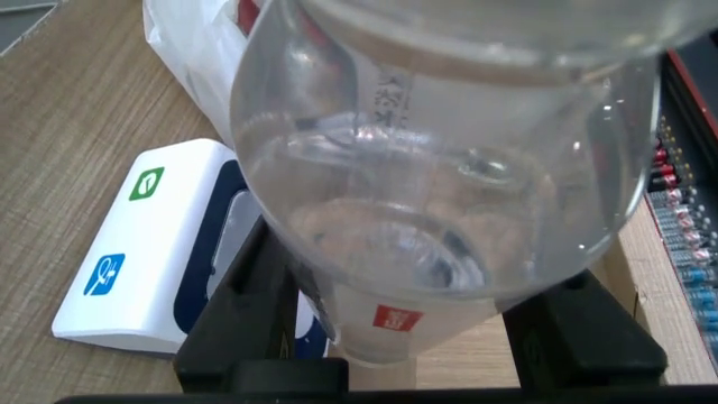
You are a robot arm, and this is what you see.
If you measured from the camera, would the surface at (198, 228) or the surface at (466, 350) be closer?
Answer: the surface at (198, 228)
distance from camera to the surface at (677, 135)? (in centimetres)
Answer: 138.7 cm
what is distance of the point @ (158, 264) to the camera
(in centimetres)
Answer: 14.5 cm
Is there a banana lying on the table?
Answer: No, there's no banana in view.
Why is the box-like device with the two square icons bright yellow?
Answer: It isn't yellow; its casing is mostly white with a dark blue section.
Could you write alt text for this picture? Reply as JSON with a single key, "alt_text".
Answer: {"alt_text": "A clear plastic container held between black gripper fingers above a wood-grain surface, with a device and a plastic bag nearby."}
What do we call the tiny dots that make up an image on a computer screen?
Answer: Pixels
Say which is nearer to the lens: the surface at (205, 112) or the surface at (108, 220).
Answer: the surface at (108, 220)
